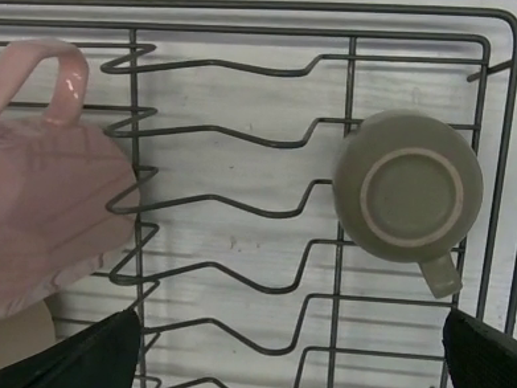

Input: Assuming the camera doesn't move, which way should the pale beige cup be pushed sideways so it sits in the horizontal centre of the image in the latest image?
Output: left
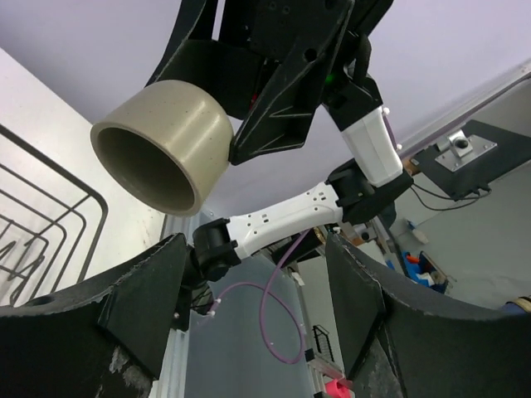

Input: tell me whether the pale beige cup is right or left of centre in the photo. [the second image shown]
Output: left
